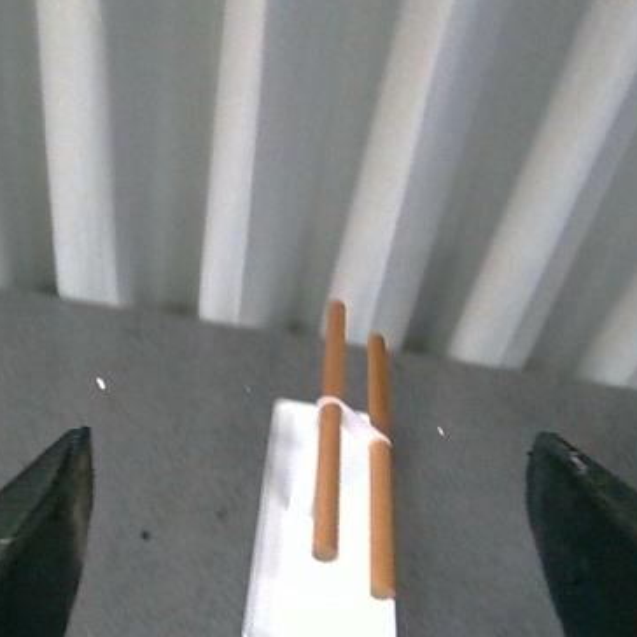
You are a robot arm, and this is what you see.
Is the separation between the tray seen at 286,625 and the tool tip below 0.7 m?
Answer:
yes
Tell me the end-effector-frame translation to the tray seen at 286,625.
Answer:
right by 0.020 m, down by 0.326 m and forward by 0.206 m
